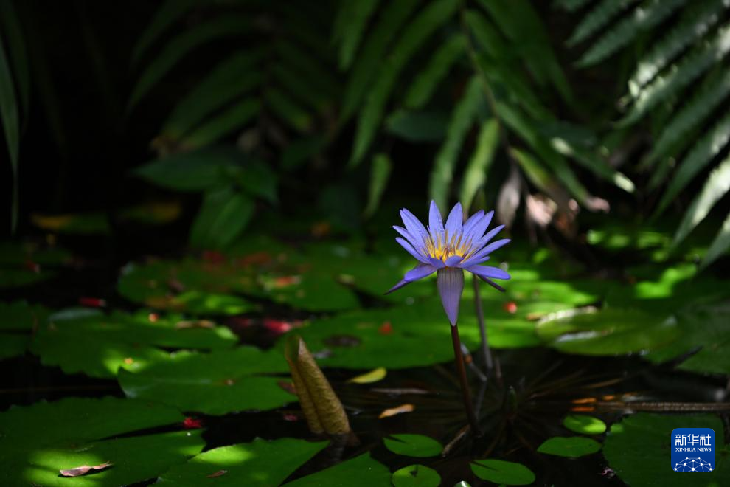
> how long is the green lily pad at <405, 335>
Options: 52 cm | 31 cm
31 cm
> Please check if the blue water lily flower's width goes beyond 6 cm.
Options: Yes | No
Yes
> depth of the plant stem at <463, 381>
Options: 49 cm | 101 cm
101 cm
> Can you tell how far the red leaf fragment at <83, 469> is from the camera?
Options: 203 cm | 47 cm | 98 cm
98 cm
> real length of the red leaf fragment at <83, 469>?
Options: 1 cm | 2 cm | 5 cm
5 cm
